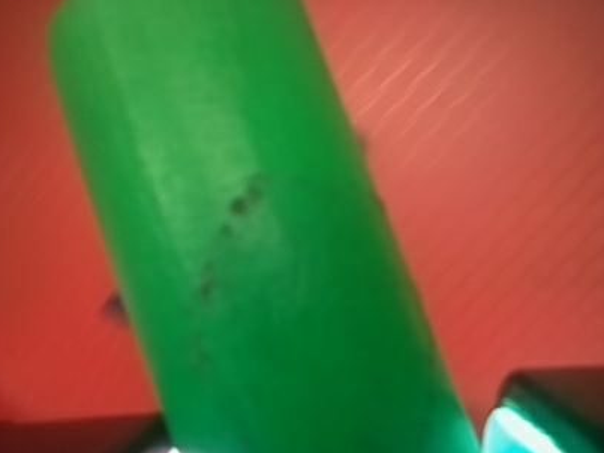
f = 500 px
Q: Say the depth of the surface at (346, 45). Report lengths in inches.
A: Its depth is about 7.9 in.
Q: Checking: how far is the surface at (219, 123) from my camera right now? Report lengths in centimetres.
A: Approximately 7.1 cm.
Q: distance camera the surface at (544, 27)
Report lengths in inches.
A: The depth is 7.5 in.
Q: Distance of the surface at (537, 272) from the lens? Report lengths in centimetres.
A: It's about 19.3 cm away.
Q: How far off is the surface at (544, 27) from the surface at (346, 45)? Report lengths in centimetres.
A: 7.8 cm or so.
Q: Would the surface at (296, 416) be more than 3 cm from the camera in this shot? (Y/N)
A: Y
